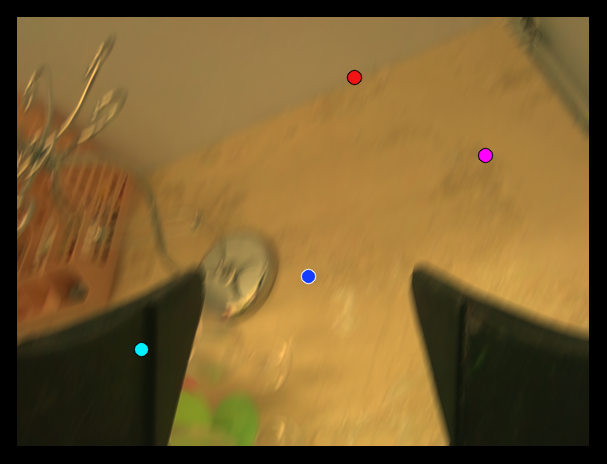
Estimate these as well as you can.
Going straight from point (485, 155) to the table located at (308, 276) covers 30.1 cm.
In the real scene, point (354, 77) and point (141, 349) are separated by 67.6 cm, point to point.
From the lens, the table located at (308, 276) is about 51.8 cm away.
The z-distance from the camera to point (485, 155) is 48.3 cm.
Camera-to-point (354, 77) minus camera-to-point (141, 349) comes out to 57.2 cm.
